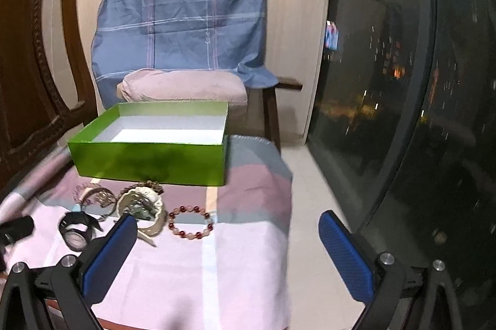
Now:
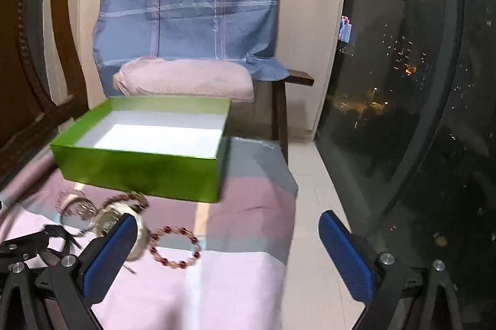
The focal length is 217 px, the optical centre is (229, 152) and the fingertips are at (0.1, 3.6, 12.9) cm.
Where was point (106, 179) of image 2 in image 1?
[121, 173]
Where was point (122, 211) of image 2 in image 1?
[143, 191]
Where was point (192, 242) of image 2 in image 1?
[205, 217]
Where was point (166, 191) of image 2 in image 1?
[177, 179]
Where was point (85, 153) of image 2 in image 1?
[101, 148]
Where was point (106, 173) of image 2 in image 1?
[120, 167]
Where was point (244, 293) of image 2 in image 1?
[254, 255]
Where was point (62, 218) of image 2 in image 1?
[82, 207]
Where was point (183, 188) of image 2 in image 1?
[192, 176]
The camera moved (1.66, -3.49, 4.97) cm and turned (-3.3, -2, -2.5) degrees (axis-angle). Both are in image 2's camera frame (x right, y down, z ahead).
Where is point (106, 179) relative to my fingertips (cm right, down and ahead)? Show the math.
Match in image 1: (121, 173)
Lens distortion: too large to triangulate
Estimated depth: about 27.9 cm
Right of the camera: about -17.9 cm
Down from the camera: about 4.0 cm
Offset = (right, down, depth) - fingertips = (-17.9, 4.0, 27.9) - (0.1, 3.6, 12.9) = (-18.0, 0.4, 15.0) cm
Between the fingers? no
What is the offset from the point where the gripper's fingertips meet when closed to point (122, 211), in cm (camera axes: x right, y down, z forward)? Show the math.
Match in image 1: (143, 191)
Lens distortion: too large to triangulate
Estimated depth: about 21.2 cm
Right of the camera: about -11.8 cm
Down from the camera: about 6.5 cm
Offset = (right, down, depth) - fingertips = (-11.8, 6.5, 21.2) - (0.1, 3.6, 12.9) = (-11.9, 2.9, 8.3) cm
Between the fingers? no
